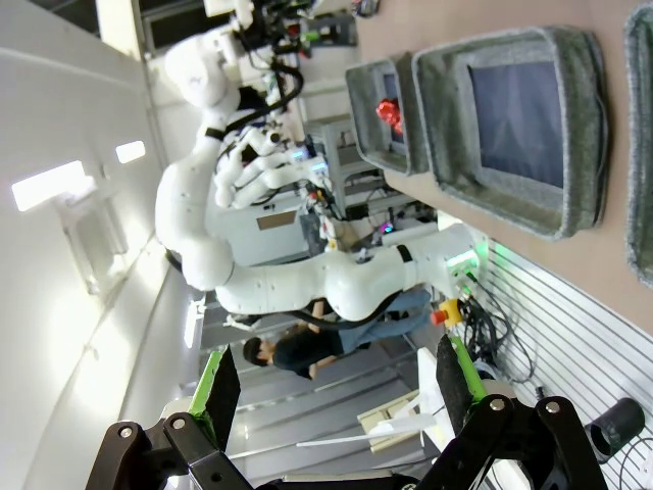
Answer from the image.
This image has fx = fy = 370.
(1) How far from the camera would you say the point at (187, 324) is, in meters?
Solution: 4.686
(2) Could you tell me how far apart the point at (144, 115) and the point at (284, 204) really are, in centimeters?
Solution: 315.8
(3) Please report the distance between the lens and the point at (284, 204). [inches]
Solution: 140.4
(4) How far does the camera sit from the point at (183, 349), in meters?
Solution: 4.257
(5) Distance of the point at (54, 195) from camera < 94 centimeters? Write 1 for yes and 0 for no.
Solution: 0
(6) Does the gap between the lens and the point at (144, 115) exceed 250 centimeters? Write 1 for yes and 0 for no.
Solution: 1
